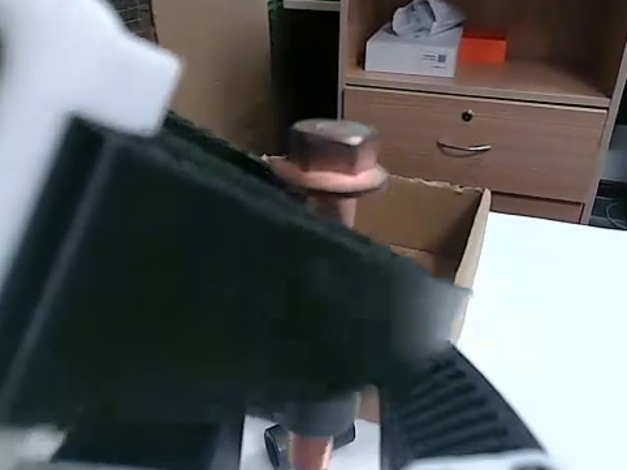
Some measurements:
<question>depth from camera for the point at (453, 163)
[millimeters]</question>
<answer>Approximately 1189 millimetres</answer>
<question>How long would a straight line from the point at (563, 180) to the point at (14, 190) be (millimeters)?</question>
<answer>Approximately 1187 millimetres</answer>
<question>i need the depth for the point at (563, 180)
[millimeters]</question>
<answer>Approximately 1125 millimetres</answer>
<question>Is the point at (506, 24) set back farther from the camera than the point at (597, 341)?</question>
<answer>Yes</answer>
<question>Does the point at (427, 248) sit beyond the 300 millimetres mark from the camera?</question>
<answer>Yes</answer>
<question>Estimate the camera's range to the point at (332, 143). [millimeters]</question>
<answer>Approximately 99 millimetres</answer>
